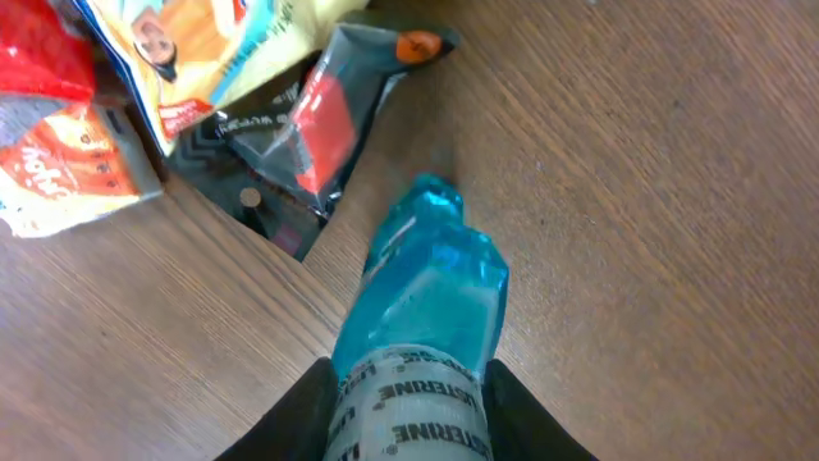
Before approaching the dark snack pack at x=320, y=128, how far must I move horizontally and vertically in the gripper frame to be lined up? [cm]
Left: 3.9 cm, then up: 3.5 cm.
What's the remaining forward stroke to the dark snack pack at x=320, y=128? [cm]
11.7 cm.
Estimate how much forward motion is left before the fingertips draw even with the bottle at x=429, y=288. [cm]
2.6 cm.
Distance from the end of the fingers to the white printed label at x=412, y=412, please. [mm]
20 mm.
